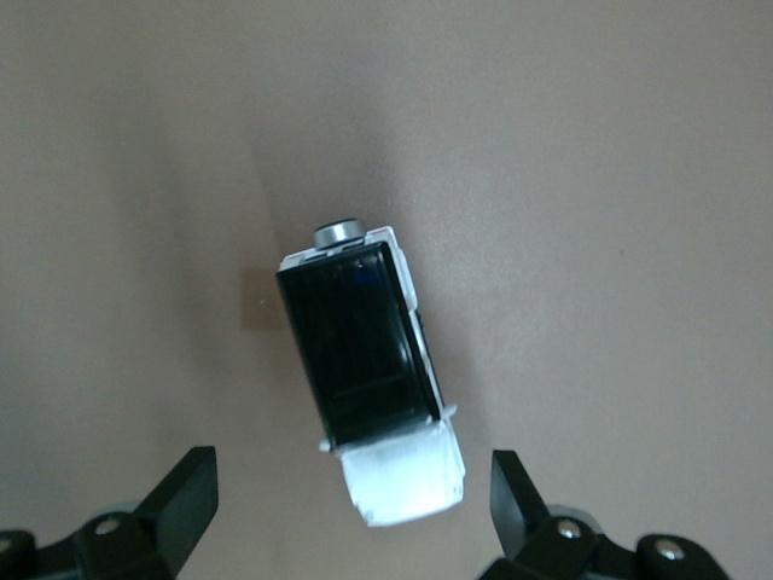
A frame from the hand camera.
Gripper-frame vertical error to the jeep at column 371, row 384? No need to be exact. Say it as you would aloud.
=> Up by twenty-five millimetres
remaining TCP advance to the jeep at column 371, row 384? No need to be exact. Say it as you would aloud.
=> Ten millimetres
